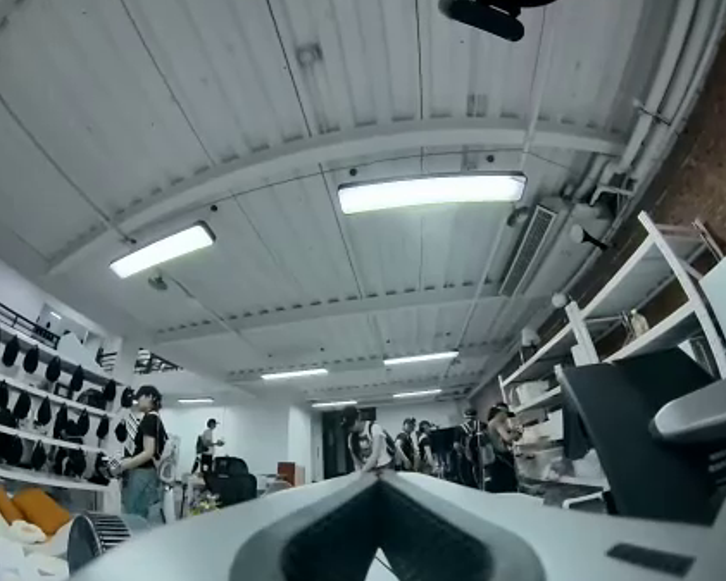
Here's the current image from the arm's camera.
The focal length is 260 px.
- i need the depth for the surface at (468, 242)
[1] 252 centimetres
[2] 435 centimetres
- 1
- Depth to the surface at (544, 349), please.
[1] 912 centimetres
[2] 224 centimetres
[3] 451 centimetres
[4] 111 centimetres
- 2
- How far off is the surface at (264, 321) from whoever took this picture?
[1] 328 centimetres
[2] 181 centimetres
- 1
